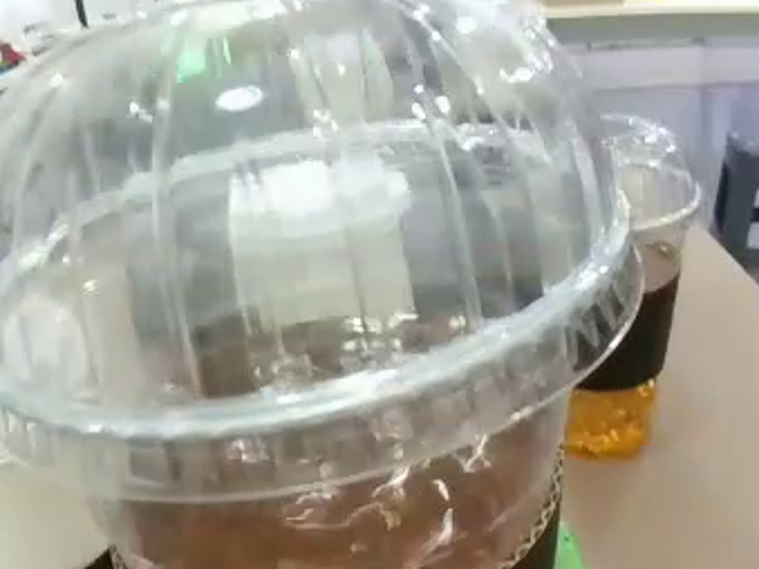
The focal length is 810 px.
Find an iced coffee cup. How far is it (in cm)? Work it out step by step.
Location: (294, 231)
Opposite edges: (11, 449), (567, 389)
Apparent span = √((567 − 11)² + (449 − 389)²) = 559 px
Real span ≈ 6.1 cm
Distance from the camera = focal length × real span / apparent span = 810 × 6.1 / 559 = 8.8 cm
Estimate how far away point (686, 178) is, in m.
0.345
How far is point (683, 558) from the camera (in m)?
0.358
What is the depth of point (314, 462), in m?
0.078
